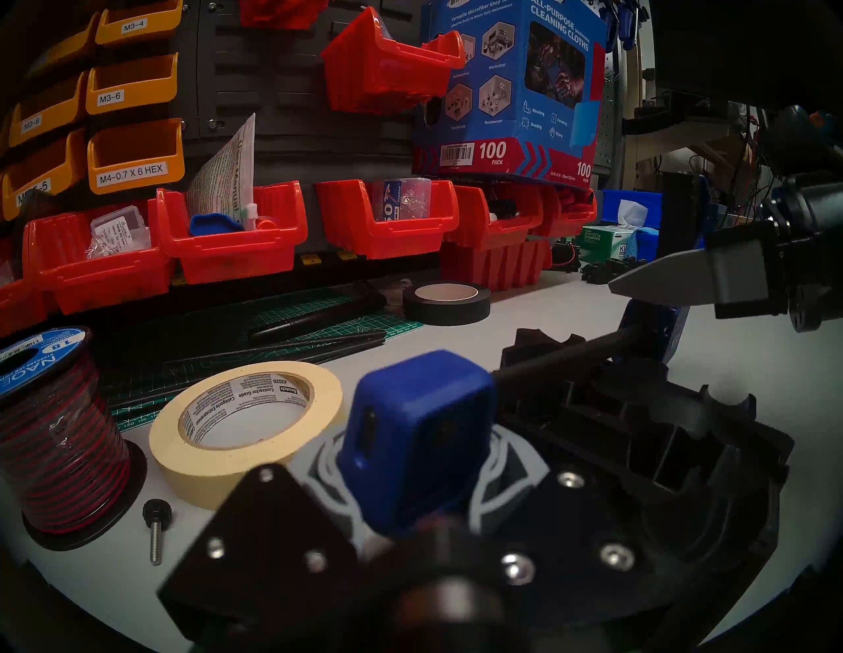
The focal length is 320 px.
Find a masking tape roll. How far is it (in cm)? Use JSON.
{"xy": [200, 472], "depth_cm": 13.3}
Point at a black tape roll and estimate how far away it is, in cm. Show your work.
Position in the image: (443, 302)
Edge pixels: (403, 303), (490, 303)
Size in pixels = 490 - 403 = 87 px
True size ≈ 10.2 cm
Distance = focal length × true size / size in pixels = 320 × 10.2 / 87 = 37.5 cm
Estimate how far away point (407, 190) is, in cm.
33.0
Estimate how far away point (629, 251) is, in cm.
61.5
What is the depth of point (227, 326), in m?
0.37
